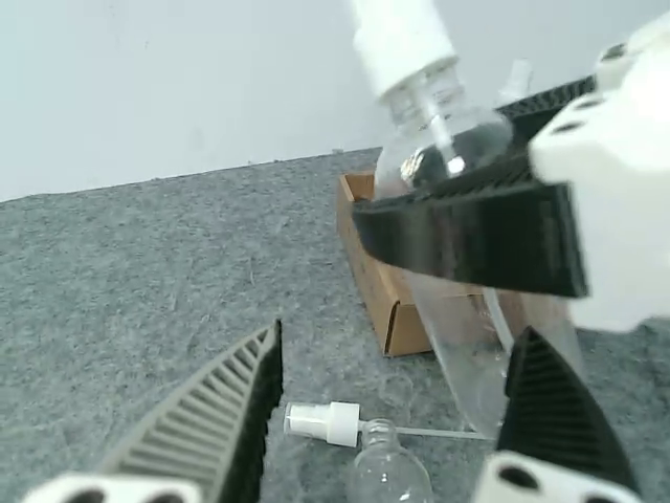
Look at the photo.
Operator: Say the depth of point (592,235). [cm]
Robot: 8.1
Operator: How far apart are point (592,235) and point (38,92) in real space, point to point in cm?
Robot: 41.8
Operator: What depth does the camera see point (586,156) at in cm?
Robot: 7.7
Operator: I'm trying to tell which is farther from the camera, point (49,208) or point (250,312).
Robot: point (49,208)
Operator: Are the camera and point (106,474) separated by more than 20 cm? (yes/no)
Robot: No
Operator: Report the point-to-point distance between point (250,312) and point (106,474). [cm]
Robot: 22.9
